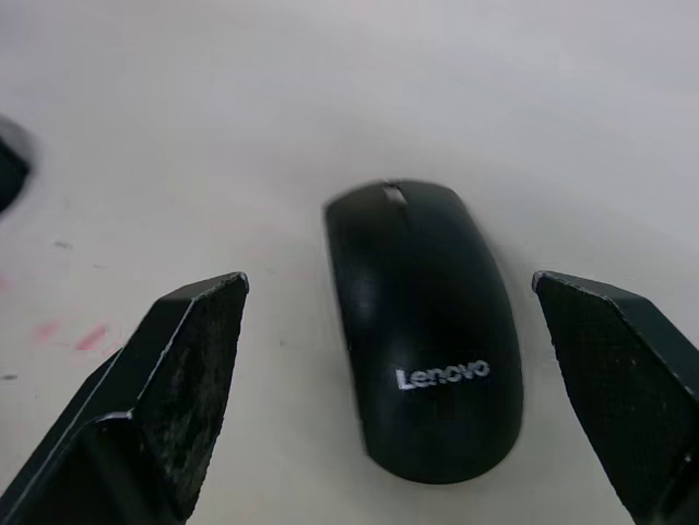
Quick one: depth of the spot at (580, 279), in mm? 90mm
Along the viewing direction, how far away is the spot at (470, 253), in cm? 15.8cm
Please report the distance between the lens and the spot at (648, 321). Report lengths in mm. 67mm
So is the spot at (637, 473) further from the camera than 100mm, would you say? nope
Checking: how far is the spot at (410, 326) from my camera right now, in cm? 13.4cm
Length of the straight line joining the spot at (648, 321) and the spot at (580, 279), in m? 0.023m
